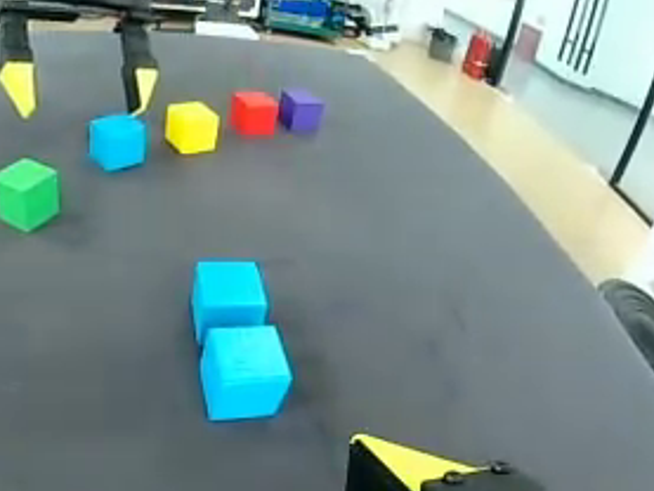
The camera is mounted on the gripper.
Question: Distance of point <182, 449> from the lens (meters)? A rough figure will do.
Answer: 0.2 metres

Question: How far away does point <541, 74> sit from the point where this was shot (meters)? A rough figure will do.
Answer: 4.0 metres

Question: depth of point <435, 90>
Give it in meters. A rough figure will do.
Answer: 3.7 metres

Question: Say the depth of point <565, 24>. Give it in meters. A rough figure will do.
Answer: 3.7 metres

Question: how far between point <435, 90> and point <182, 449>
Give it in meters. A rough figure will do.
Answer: 3.8 metres

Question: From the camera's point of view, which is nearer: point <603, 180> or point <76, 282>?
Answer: point <76, 282>

